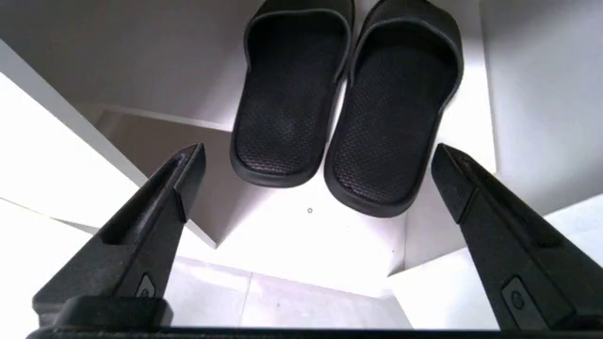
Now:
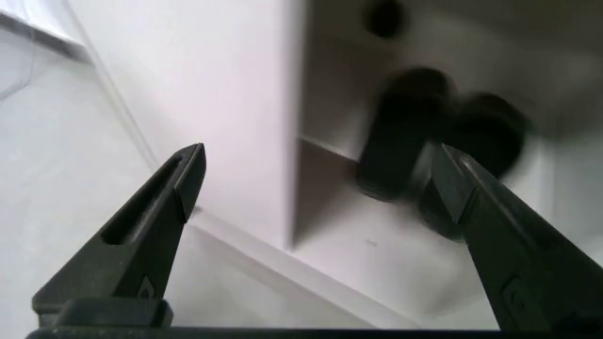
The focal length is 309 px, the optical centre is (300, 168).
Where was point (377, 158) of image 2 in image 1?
[258, 129]
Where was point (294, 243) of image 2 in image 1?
[214, 245]
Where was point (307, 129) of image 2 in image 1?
[160, 106]
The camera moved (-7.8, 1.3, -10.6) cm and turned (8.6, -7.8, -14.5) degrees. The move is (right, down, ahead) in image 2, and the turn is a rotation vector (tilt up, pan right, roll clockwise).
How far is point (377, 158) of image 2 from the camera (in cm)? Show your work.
Same point in image 1: (258, 129)
Lens distortion: small
Corrected for the turn = (258, 129) rotated by (-8.6, 7.8, 14.5) degrees = (305, 171)
Disparity in x = 305 - 377 = -72 px
Pixels from centre = 305 - 300 = 5 px
Depth = (focal length · move right - pixels from centre · move ahead) / disparity = (309 · (-7.8) - 5 · (-10.6)) / (-72) = (-2410.2 - (-53)) / (-72) = -2357.2 / (-72) = 32.7 cm
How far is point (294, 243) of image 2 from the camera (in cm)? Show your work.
Same point in image 1: (214, 245)
Lens distortion: small
Corrected for the turn = (214, 245) rotated by (-8.6, 7.8, 14.5) degrees = (232, 273)
Disparity in x = 232 - 294 = -62 px
Pixels from centre = 232 - 300 = -68 px
Depth = (focal length · move right - pixels from centre · move ahead) / disparity = (309 · (-7.8) - (-68) · (-10.6)) / (-62) = (-2410.2 - 720.8) / (-62) = -3131 / (-62) = 50.5 cm
